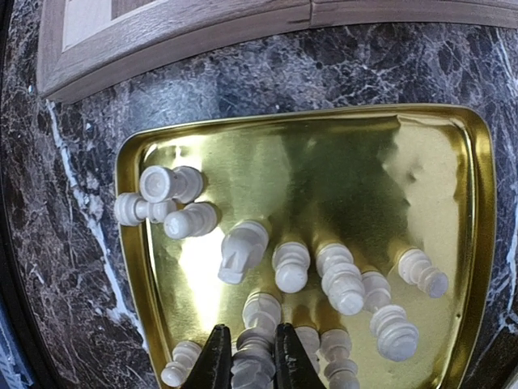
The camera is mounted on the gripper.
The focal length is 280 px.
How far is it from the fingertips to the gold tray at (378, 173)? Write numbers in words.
Eight centimetres.
